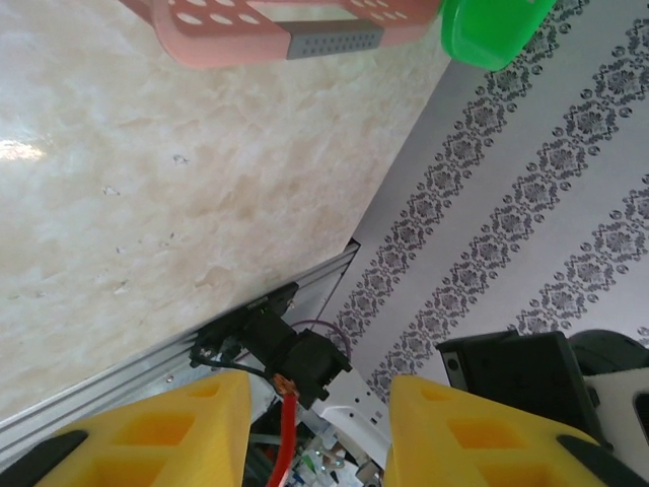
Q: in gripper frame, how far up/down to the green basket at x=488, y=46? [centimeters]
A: Up 7.8 cm
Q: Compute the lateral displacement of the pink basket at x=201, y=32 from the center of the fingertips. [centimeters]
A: Left 4.1 cm
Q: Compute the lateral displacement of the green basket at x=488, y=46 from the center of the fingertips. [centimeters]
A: Right 15.6 cm
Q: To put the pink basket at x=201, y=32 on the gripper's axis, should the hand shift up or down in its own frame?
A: Up
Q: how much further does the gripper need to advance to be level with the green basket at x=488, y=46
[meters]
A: 0.346 m
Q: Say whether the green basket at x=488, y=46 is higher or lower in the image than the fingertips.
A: Higher
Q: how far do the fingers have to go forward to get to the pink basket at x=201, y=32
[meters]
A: 0.082 m
